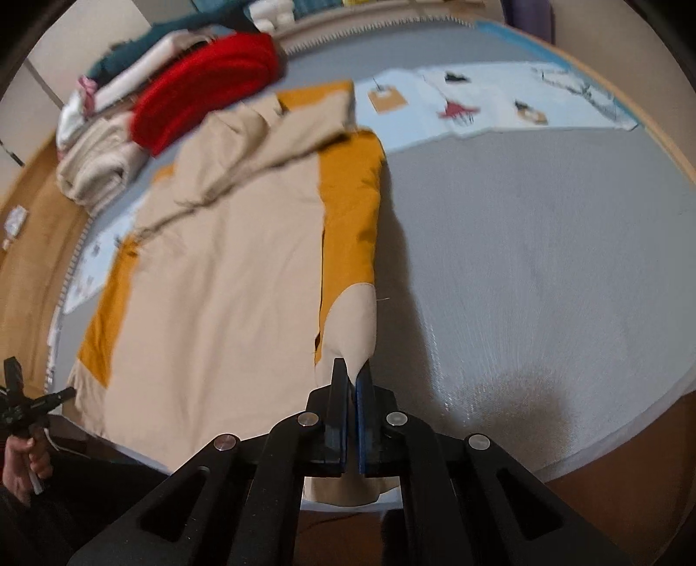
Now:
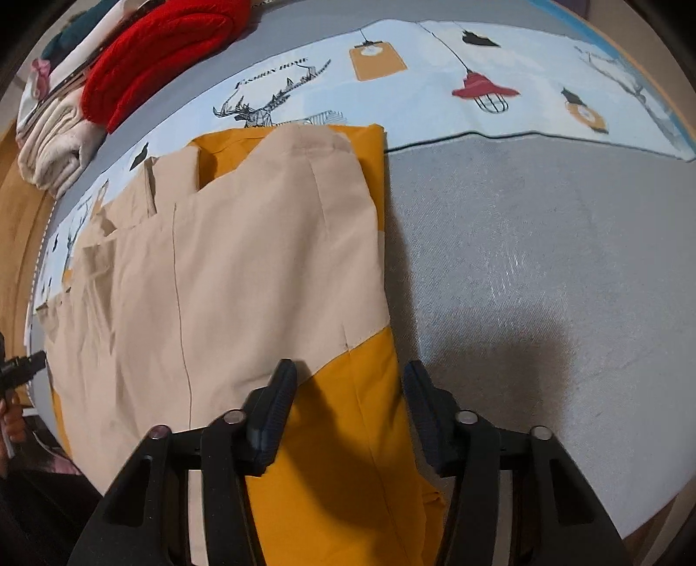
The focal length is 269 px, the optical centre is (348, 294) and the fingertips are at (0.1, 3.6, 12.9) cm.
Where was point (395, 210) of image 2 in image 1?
[395, 195]
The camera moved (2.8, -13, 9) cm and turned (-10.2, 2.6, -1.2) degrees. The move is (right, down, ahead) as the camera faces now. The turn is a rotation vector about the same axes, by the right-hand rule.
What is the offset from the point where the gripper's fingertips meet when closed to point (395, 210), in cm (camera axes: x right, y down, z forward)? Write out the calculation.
Same point in image 1: (395, 195)
Lens distortion: too large to triangulate
Estimated depth ~ 17.7 cm
Right of the camera ~ 3.2 cm
Down from the camera ~ -5.8 cm
From the fingertips = (right, down, depth) - fingertips = (3.2, -5.8, 17.7) - (0.1, 3.6, 12.9) = (3.1, -9.4, 4.8) cm
Would closing now pinch that exact spot? no
